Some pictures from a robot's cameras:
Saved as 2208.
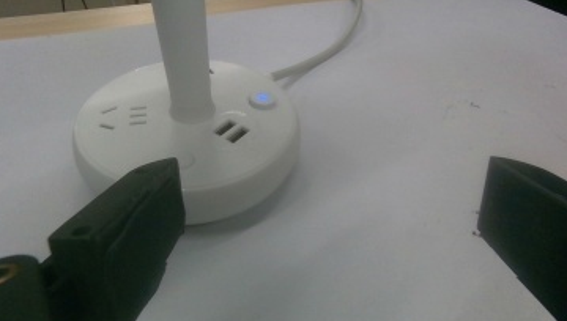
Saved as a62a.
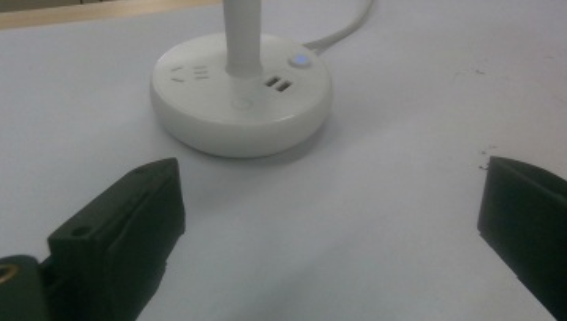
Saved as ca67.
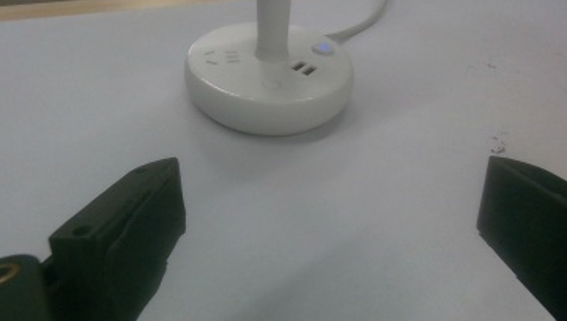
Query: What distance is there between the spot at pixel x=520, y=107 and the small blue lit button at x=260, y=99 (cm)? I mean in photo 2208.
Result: 22.3 cm
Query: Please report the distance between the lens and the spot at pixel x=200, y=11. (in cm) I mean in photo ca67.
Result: 35.1 cm
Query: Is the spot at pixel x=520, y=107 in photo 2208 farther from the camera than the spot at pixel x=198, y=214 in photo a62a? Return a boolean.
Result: true
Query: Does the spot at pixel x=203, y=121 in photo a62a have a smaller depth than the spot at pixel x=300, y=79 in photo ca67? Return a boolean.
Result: true
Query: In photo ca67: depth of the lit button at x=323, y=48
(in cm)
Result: 25.0 cm
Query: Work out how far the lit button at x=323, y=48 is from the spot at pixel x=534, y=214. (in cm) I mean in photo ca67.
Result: 20.8 cm
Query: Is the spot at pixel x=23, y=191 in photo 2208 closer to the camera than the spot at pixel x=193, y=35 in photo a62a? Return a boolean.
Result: true
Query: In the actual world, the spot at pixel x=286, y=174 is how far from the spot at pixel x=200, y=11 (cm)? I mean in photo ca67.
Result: 23.8 cm
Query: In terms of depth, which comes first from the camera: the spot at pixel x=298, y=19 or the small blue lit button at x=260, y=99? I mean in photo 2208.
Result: the small blue lit button at x=260, y=99
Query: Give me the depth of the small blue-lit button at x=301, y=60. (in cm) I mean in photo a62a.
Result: 23.3 cm
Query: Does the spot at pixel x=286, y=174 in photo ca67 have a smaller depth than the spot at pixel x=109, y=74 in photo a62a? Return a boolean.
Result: true
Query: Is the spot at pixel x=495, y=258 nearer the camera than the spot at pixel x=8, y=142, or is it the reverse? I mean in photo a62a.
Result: the spot at pixel x=495, y=258
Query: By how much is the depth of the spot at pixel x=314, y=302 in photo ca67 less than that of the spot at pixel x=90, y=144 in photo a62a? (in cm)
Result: 6.1 cm
